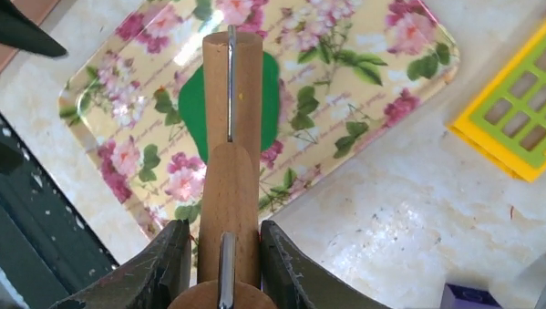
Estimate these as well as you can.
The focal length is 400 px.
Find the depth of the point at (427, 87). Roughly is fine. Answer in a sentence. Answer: The distance between the lens and the point at (427, 87) is 314 millimetres.
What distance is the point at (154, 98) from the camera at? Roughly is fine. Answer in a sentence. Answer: The distance between the lens and the point at (154, 98) is 355 millimetres.
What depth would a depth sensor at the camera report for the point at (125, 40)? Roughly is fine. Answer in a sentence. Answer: The point at (125, 40) appears at a camera distance of 354 millimetres.
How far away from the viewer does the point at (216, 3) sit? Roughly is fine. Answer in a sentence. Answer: The point at (216, 3) lies at roughly 340 millimetres from the camera.
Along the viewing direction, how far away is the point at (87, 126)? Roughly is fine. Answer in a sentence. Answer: The z-distance from the camera to the point at (87, 126) is 371 millimetres.
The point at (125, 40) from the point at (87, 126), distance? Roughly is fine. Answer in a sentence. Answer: The point at (125, 40) and the point at (87, 126) sit about 91 millimetres from each other.
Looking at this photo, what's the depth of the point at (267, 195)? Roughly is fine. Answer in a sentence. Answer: The depth of the point at (267, 195) is 343 millimetres.
